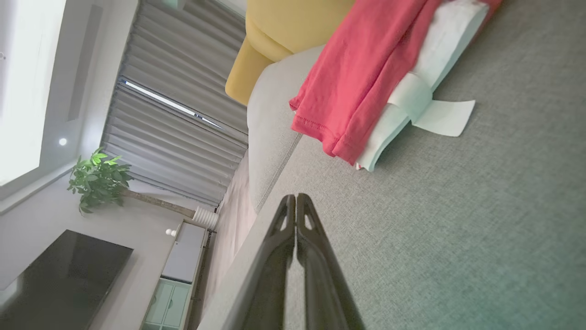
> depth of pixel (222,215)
Estimated at 3.35 metres.
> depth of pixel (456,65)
0.16 metres from the camera.
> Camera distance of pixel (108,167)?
Approximately 2.97 metres.
